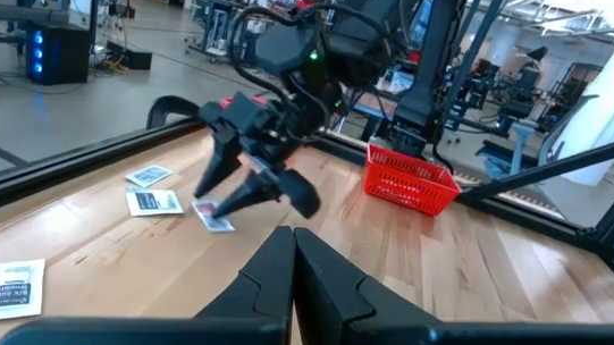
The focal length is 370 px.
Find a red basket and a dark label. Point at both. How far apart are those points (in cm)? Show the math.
Red basket: at (409, 181), depth ~ 57.2 cm
Dark label: at (9, 294), depth ~ 25.9 cm
Difference in the image plane ~ 41.5 cm
Depth difference = 57.2 - 25.9 = 31.3 cm
Total distance = sqrt(difference in the image plane**2 + depth difference**2) = sqrt(41.5**2 + 31.3**2) = 52.0 cm
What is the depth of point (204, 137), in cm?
63.8
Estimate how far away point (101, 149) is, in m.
0.466
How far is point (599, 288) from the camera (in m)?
0.502
